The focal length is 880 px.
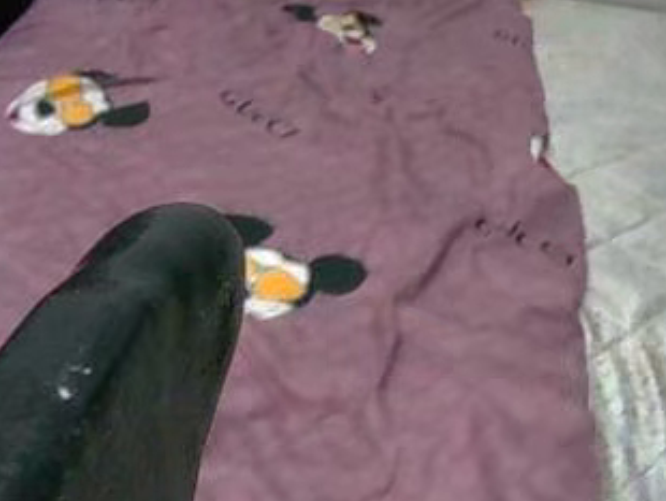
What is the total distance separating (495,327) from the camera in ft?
2.103

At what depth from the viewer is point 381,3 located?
3.676ft

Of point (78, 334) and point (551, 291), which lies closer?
point (78, 334)

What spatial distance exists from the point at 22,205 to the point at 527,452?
461 mm

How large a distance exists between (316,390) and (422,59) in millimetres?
542

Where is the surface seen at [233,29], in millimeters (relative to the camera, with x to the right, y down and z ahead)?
(-114, -256, 1029)

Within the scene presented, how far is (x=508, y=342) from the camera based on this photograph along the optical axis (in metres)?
0.627

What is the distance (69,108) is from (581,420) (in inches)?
22.83

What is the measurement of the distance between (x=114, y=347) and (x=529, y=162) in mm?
797

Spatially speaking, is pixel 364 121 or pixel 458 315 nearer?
pixel 458 315

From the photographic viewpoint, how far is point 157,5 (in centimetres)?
106.5

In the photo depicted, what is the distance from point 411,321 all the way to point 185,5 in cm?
59.3

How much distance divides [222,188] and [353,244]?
136 millimetres

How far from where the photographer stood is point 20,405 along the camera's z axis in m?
0.066

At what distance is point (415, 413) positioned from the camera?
571 mm

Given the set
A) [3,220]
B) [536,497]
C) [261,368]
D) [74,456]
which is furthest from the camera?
[3,220]

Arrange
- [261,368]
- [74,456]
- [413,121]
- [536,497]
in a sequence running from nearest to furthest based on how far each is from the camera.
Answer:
[74,456], [536,497], [261,368], [413,121]

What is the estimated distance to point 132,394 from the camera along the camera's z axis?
73 millimetres

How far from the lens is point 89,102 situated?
2.939 ft

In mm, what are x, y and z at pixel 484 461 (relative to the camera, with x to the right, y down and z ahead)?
(92, 127, 531)

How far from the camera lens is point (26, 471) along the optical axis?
0.202 ft

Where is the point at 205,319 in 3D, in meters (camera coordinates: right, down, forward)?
(-0.013, 0.007, 0.093)

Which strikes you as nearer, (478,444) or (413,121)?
(478,444)
